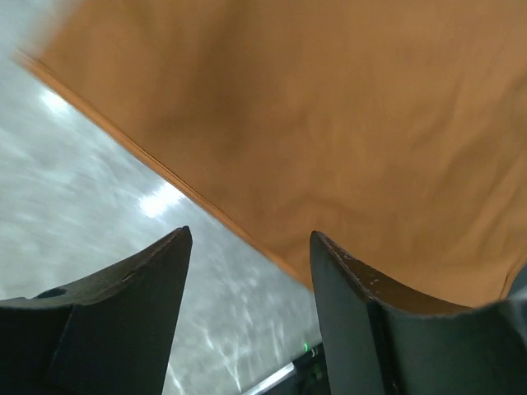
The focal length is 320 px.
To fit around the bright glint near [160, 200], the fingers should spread 1.8 centimeters.
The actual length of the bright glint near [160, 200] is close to 3.2 centimeters.
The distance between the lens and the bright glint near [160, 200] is 24.7 centimeters.
